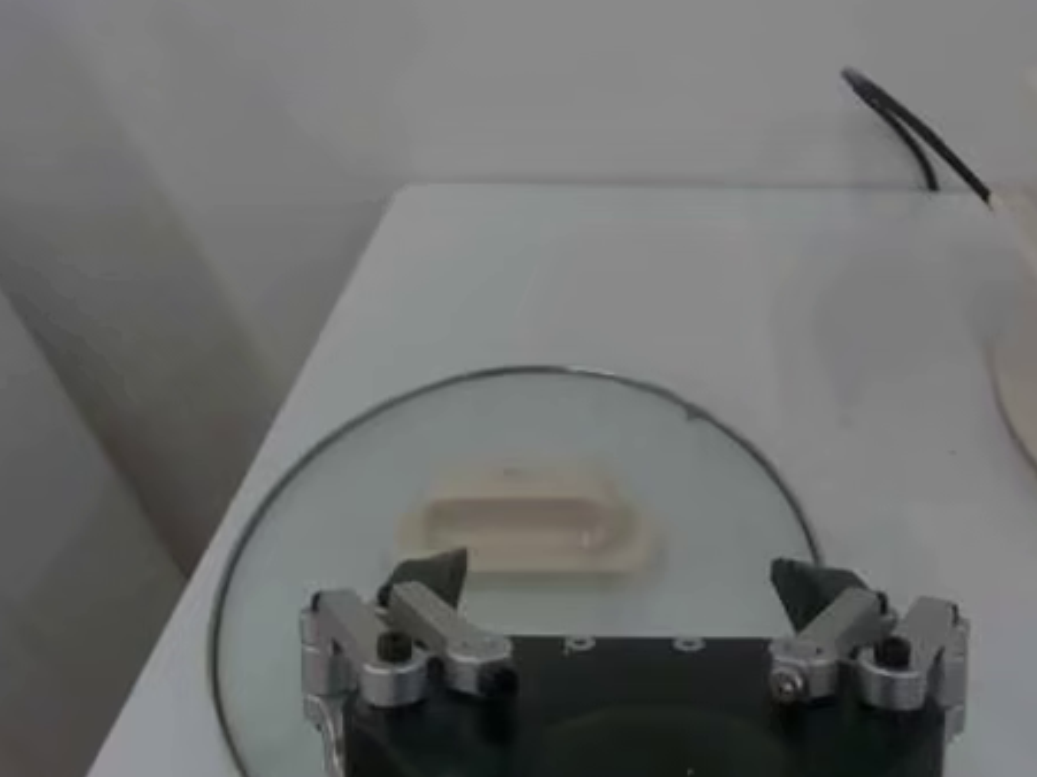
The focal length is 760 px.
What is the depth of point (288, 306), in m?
0.73
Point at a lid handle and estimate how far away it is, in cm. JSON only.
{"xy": [532, 525], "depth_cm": 33.0}
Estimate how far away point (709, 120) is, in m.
0.59
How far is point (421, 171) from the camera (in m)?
0.64
